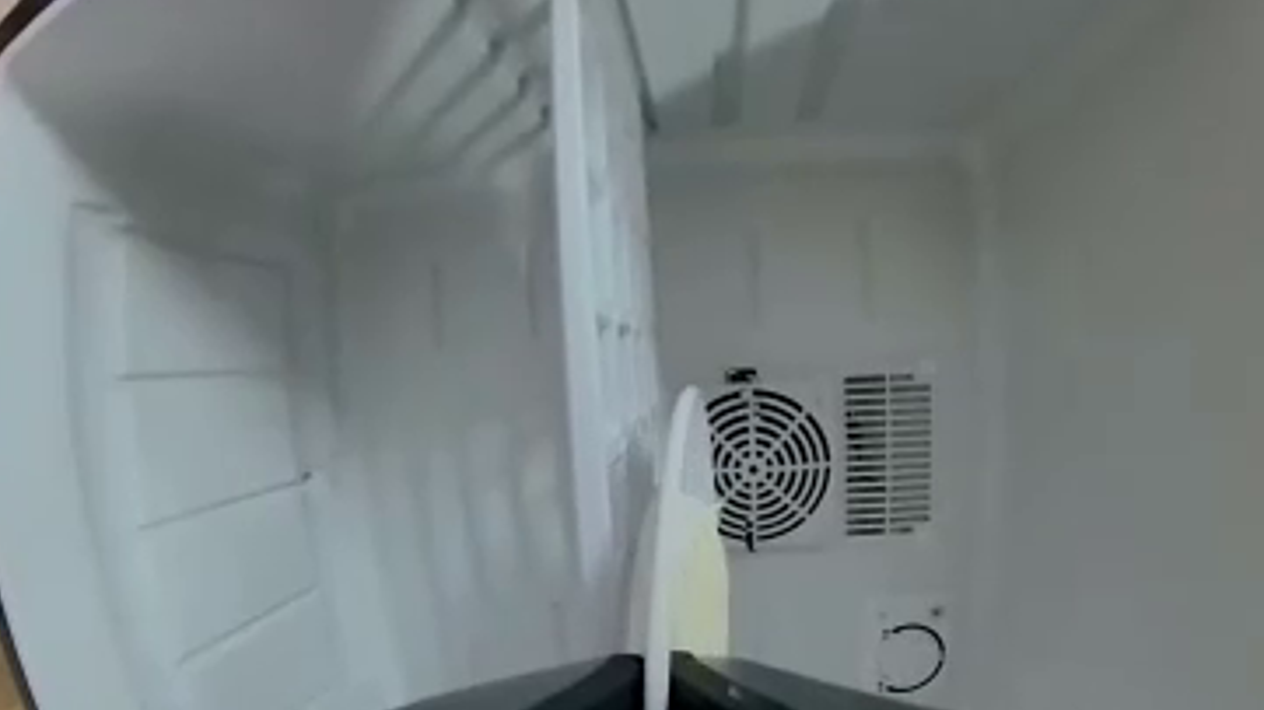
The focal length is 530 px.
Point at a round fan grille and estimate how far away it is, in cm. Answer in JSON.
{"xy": [775, 452], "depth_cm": 26.4}
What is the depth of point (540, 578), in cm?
28.1
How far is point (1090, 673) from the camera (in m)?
0.169
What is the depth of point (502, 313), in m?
0.269
